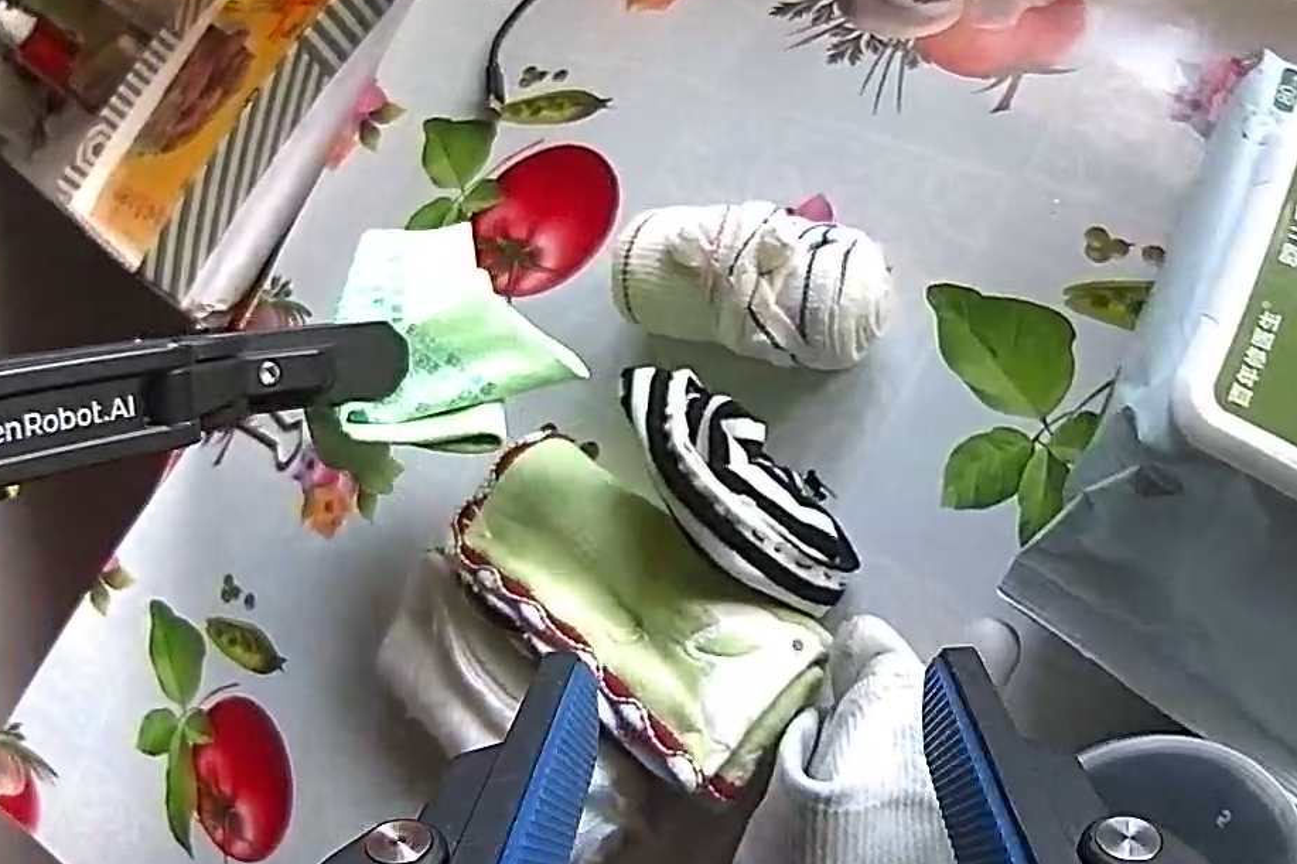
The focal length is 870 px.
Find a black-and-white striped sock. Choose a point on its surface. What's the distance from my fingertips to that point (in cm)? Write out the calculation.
Where the fingertips would meet: pixel (760, 687), depth ≈ 12.9 cm
Black-and-white striped sock: pixel (758, 516), depth ≈ 21.0 cm
Ahead = object depth - fingertip depth = 21.0 - 12.9 = 8.1 cm
Right of the fingertips ≈ 0.0 cm
Down from the fingertips ≈ -2.0 cm
Straight-line distance = √(ahead² + right² + down²) = √(8.1² + 0.0² + (-2.0)²) = 8.3 cm
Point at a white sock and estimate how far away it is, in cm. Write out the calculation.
Pixel: (782, 287)
Opposite edges: (618, 244), (889, 313)
Size in the image = √((889 - 618)² + (313 - 244)²) = 280 px
True size ≈ 8.1 cm
Depth = focal length · true size / size in the image = 870 · 8.1 / 280 = 25.2 cm
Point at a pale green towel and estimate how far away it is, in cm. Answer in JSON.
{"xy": [475, 351], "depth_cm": 20.8}
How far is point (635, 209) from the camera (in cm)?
30.3
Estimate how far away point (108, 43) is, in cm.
50.4
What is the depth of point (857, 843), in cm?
17.0
